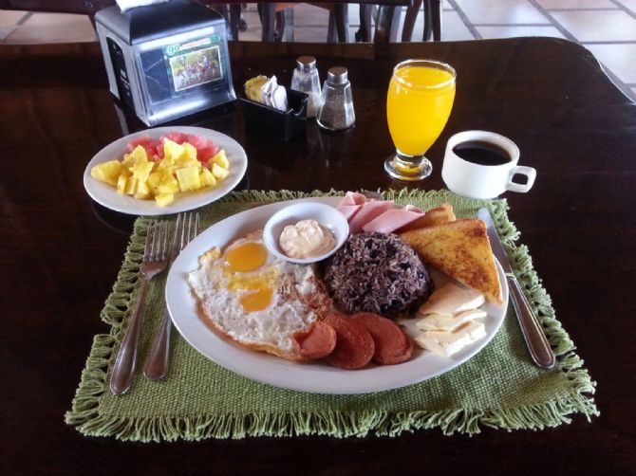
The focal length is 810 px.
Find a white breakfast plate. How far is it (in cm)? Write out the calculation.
Position in the image: (286, 368)
Endpoints: (166, 288), (457, 365)
Apparent span = sqrt((457 - 166)**2 + (365 - 288)**2) = 301 px
Physical span ~ 25.3 cm
Depth = focal length * physical span / apparent span = 810 * 25.3 / 301 = 68.1 cm
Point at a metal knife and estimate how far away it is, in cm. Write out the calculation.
Position in the image: (519, 301)
Endpoints: (481, 208), (548, 367)
Apparent span = sqrt((548 - 481)**2 + (367 - 208)**2) = 173 px
Physical span ~ 15.6 cm
Depth = focal length * physical span / apparent span = 810 * 15.6 / 173 = 73.0 cm
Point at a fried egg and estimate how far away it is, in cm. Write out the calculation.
Position in the image: (258, 295)
Endpoints: (199, 266), (311, 321)
Apparent span = sqrt((311 - 199)**2 + (321 - 266)**2) = 125 px
Physical span ~ 11.7 cm
Depth = focal length * physical span / apparent span = 810 * 11.7 / 125 = 75.8 cm
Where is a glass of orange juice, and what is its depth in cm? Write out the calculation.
Position in the image: (417, 114)
Endpoints: (404, 179), (428, 60)
Apparent span = sqrt((428 - 404)**2 + (179 - 60)**2) = 121 px
Physical span ~ 13.7 cm
Depth = focal length * physical span / apparent span = 810 * 13.7 / 121 = 91.7 cm
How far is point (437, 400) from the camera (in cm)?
67.8
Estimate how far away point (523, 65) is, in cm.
113.4
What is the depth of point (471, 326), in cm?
69.0
